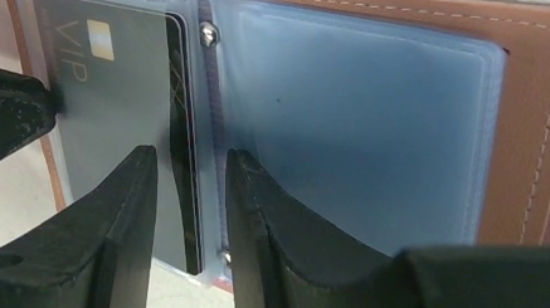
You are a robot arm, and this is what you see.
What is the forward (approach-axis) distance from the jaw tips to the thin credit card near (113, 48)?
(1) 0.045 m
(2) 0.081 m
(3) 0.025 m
3
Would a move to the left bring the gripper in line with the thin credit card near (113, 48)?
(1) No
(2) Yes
2
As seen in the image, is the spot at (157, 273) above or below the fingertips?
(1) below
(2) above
1
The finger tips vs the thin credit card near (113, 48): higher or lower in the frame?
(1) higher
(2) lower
2
